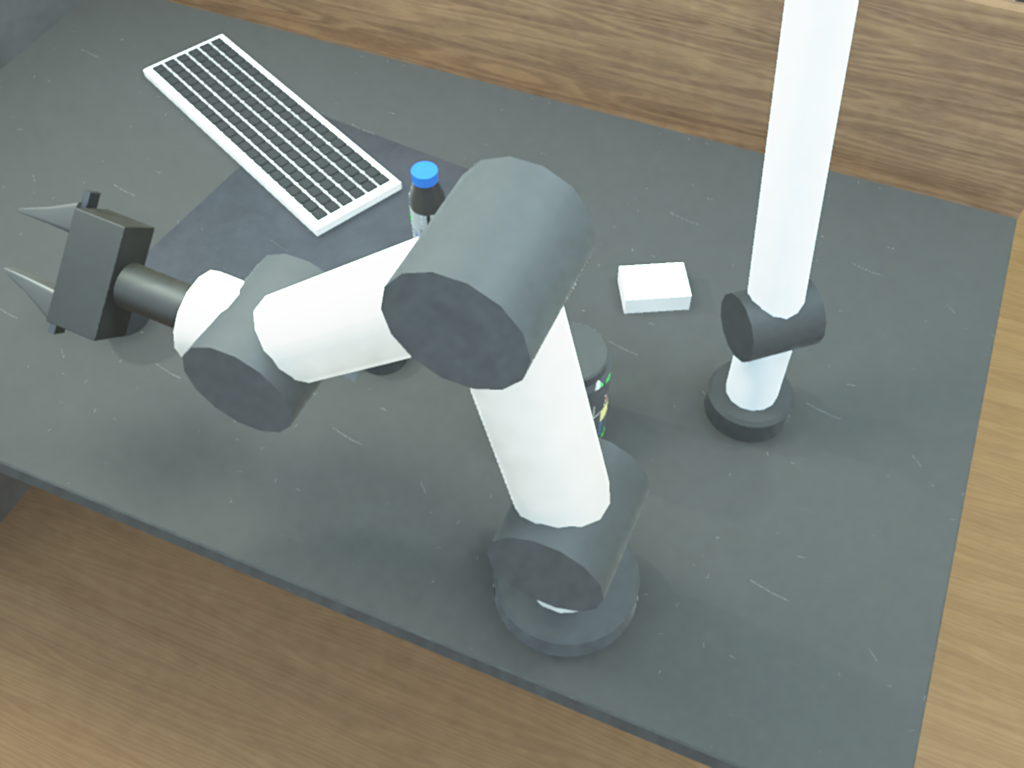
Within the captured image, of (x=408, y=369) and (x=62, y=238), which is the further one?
(x=62, y=238)

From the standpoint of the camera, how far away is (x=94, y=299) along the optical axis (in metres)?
0.863

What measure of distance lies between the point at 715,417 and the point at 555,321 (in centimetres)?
43.9

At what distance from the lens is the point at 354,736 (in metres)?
1.542

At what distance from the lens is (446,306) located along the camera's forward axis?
0.611 meters

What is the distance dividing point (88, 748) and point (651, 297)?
43.06 inches

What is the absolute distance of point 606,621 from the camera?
90.6 cm

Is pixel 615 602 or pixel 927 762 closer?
pixel 615 602

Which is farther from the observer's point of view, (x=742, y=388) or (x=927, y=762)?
(x=927, y=762)

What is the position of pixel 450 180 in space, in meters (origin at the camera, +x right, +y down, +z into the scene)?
(-0.079, -0.263, 1.317)

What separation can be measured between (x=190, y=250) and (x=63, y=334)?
179 mm

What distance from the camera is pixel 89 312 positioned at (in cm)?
86.6

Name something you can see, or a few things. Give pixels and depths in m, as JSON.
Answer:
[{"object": "keyboard", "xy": [273, 134], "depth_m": 1.351}]

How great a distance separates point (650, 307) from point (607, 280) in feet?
0.226

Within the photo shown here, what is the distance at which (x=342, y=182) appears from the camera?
129.5 cm

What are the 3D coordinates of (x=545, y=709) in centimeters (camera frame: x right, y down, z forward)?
(5.1, 49.9, 156.4)

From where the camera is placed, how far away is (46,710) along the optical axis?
1.571m

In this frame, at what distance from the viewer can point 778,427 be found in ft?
3.444
